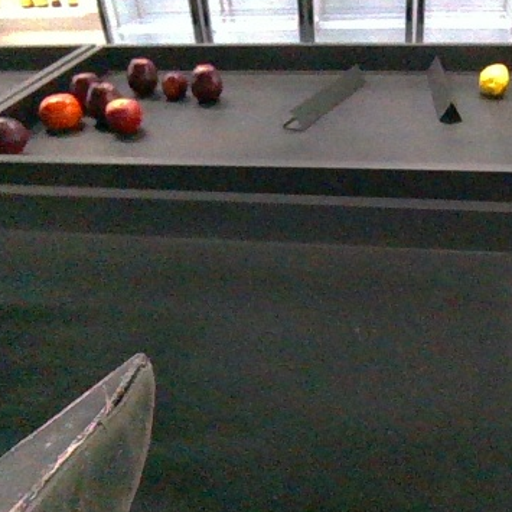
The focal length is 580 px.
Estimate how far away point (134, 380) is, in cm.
9.1
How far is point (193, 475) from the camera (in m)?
0.547
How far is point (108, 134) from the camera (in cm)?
122.8
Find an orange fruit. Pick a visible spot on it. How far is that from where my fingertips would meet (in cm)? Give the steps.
Where the fingertips would meet: at (386, 379), depth ≈ 10.0 cm
Orange fruit: at (61, 113), depth ≈ 125.0 cm
Ahead = object depth − fingertip depth = 125.0 − 10.0 = 115.0 cm
Right of the fingertips ≈ -62.2 cm
Down from the fingertips ≈ -32.4 cm
Straight-line distance = √(ahead² + right² + down²) = √(115.0² + (-62.2)² + (-32.4)²) = 134.7 cm
